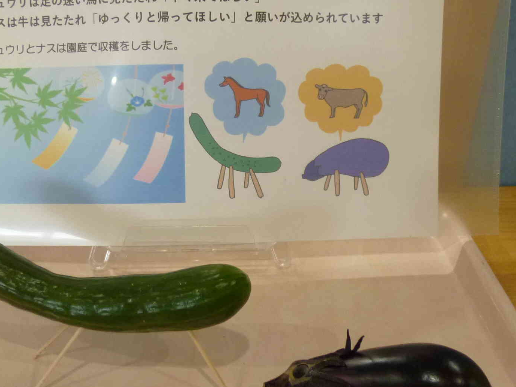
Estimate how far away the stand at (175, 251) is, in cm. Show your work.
Edges: (91, 250), (276, 247)
Actual span ~ 12.0 cm
Span in the image = sqrt((276 - 91)**2 + (250 - 247)**2) = 185 px
Focal length ~ 660 px
Distance from the camera = focal length * actual span / span in the image = 660 * 12.0 / 185 = 42.8 cm
